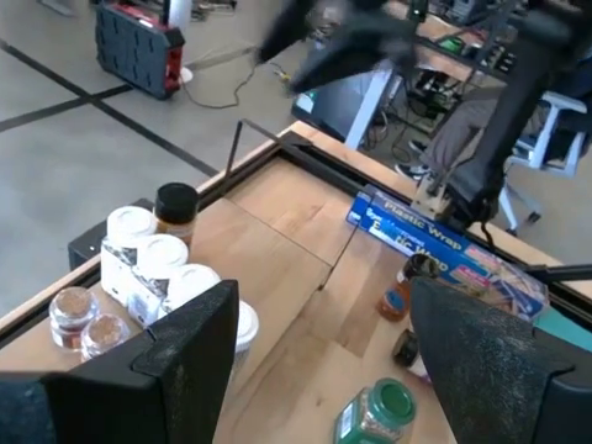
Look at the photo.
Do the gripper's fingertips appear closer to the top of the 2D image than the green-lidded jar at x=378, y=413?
Yes.
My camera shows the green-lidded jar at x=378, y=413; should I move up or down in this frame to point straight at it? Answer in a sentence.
In this camera frame, the fingers aim at the green-lidded jar at x=378, y=413 once they move down.
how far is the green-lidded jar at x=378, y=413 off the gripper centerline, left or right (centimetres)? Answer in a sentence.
Seen from the wrist camera, the green-lidded jar at x=378, y=413 is offset from the fingertips by 7.6 cm right.
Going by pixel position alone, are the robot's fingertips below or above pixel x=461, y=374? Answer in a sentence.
The robot's fingertips appear above pixel x=461, y=374 in the shot.
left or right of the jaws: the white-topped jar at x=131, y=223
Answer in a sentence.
Relative to the gripper, the white-topped jar at x=131, y=223 is on the left.
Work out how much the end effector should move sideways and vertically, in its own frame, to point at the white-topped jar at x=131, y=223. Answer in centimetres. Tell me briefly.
The gripper should go 15.5 cm left and 7.2 cm down.
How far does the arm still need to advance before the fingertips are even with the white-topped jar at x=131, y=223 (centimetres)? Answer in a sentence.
For the fingertips to be even with the white-topped jar at x=131, y=223, the arm must advance 25.8 cm.
